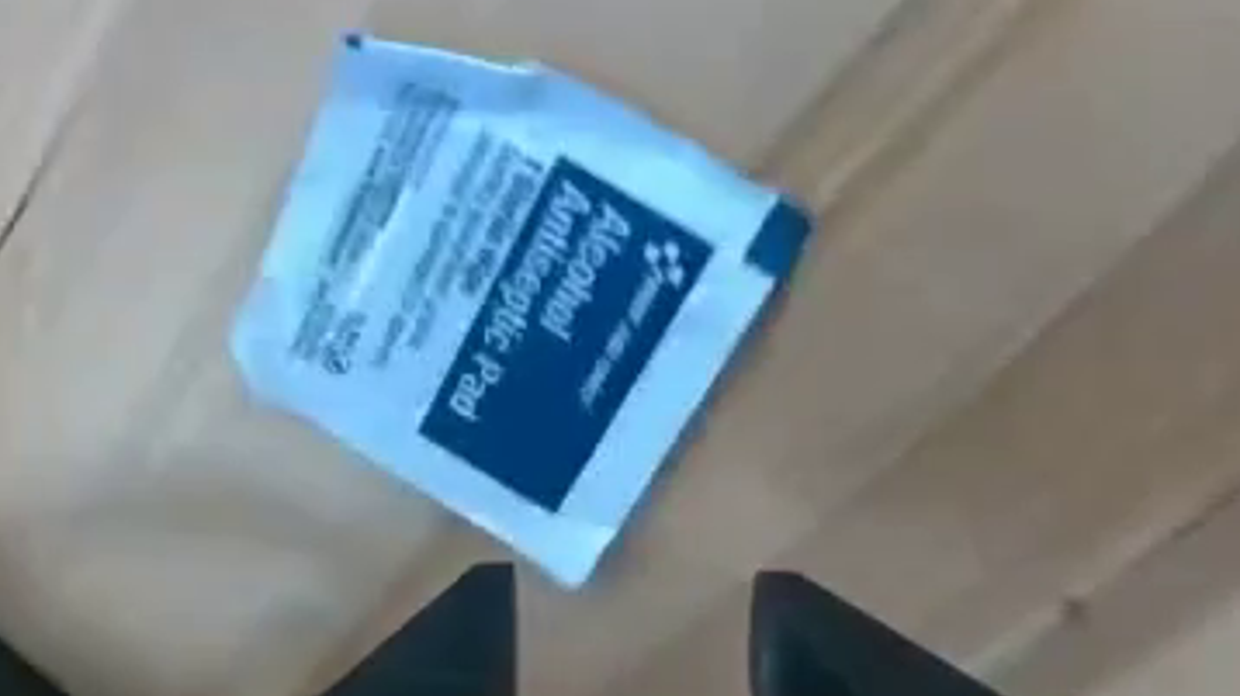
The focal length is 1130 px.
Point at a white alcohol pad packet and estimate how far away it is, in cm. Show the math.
Position in the image: (528, 261)
Edge pixels: (301, 161), (697, 404)
Span in pixels = sqrt((697 - 301)**2 + (404 - 161)**2) = 465 px
Actual span ~ 5.0 cm
Depth = focal length * actual span / span in pixels = 1130 * 5.0 / 465 = 12.2 cm
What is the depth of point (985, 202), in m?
0.106
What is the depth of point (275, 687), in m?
0.152
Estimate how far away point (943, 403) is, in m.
0.114
